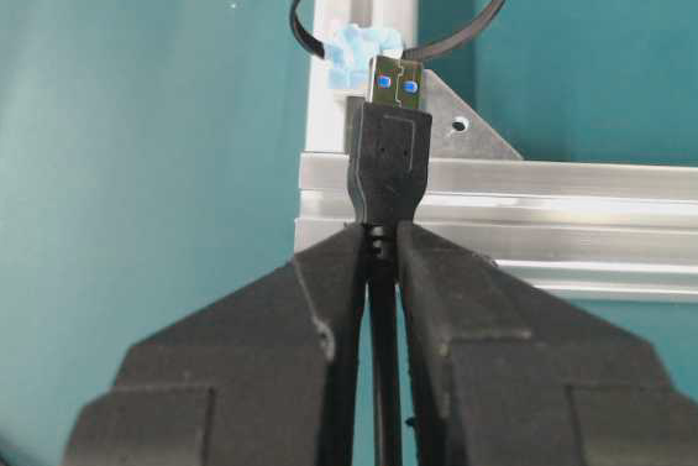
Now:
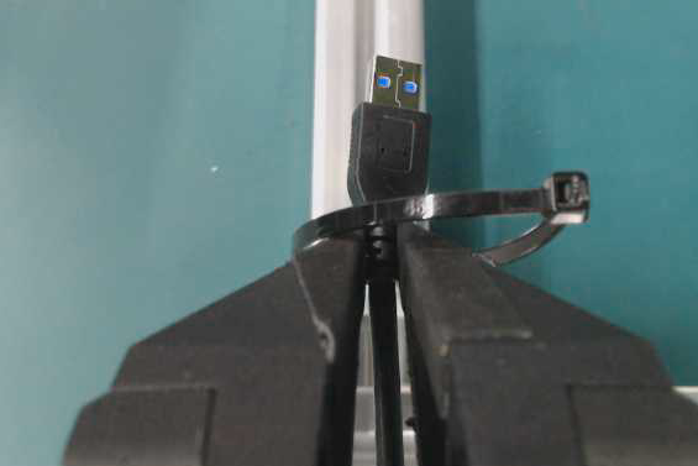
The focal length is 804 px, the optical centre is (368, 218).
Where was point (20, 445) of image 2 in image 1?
[54, 215]
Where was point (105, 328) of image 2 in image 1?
[131, 124]
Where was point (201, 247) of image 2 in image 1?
[218, 62]
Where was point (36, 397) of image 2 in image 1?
[69, 177]
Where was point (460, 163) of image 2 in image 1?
out of view
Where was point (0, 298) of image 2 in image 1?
[42, 98]
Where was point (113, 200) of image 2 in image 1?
[142, 23]
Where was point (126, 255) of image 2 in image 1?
[152, 66]
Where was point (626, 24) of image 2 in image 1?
out of view
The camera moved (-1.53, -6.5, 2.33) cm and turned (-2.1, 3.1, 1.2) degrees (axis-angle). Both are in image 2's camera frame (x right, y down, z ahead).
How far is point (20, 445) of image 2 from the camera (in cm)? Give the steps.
Same point in image 1: (54, 215)
Lens distortion: small
With the camera's turn undone = (54, 215) rotated by (2.1, -3.1, -1.2) degrees = (2, 192)
Disparity in y = 192 - 445 = -253 px
Pixels from centre = 192 - 218 = -26 px
Depth = (focal length · move down - pixels from centre · move ahead) / disparity = (804 · (-6.5) - (-26) · 2.33) / (-253) = (-5226 - (-60.58)) / (-253) = -5165.42 / (-253) = 20.4 cm
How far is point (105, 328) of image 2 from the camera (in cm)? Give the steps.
Same point in image 1: (131, 124)
Lens distortion: small
With the camera's turn undone = (131, 124) rotated by (2.1, -3.1, -1.2) degrees = (79, 98)
Disparity in y = 98 - 328 = -230 px
Pixels from centre = 98 - 218 = -120 px
Depth = (focal length · move down - pixels from centre · move ahead) / disparity = (804 · (-6.5) - (-120) · 2.33) / (-230) = (-5226 - (-279.6)) / (-230) = -4946.4 / (-230) = 21.5 cm
